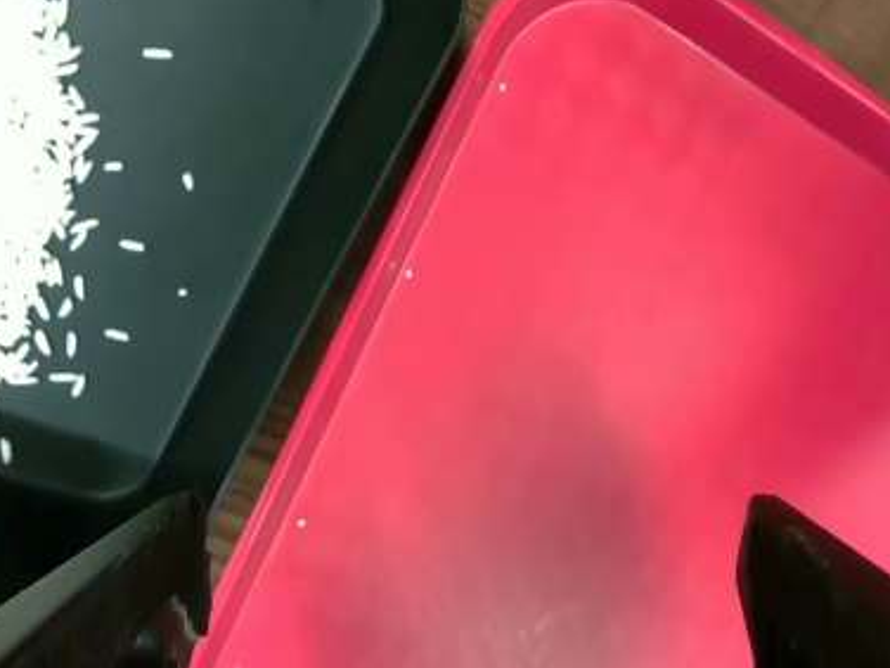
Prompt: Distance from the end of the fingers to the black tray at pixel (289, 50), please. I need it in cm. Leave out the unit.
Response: 14.3

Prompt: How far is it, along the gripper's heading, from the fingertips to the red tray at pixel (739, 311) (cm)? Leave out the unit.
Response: 16.3

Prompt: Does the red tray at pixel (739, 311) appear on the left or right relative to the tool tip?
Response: right

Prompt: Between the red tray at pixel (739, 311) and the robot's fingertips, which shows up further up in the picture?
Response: the red tray at pixel (739, 311)

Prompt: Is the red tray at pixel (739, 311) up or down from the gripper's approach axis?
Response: down

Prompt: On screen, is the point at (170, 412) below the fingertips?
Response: no

